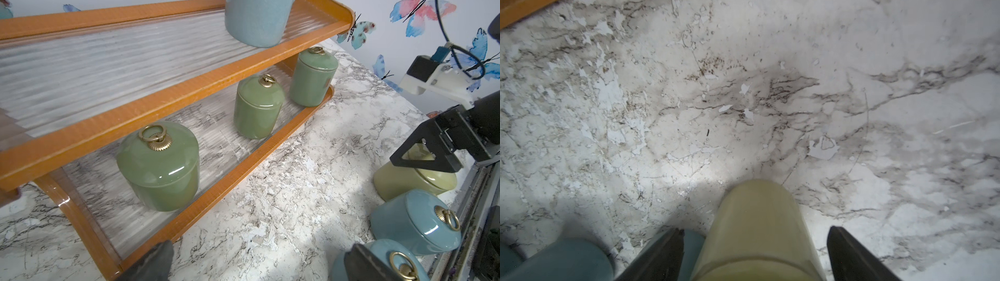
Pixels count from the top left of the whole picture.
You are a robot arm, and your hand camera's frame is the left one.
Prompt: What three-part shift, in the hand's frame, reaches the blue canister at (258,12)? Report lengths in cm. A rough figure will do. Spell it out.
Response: Zero centimetres to the right; twelve centimetres up; seventeen centimetres forward

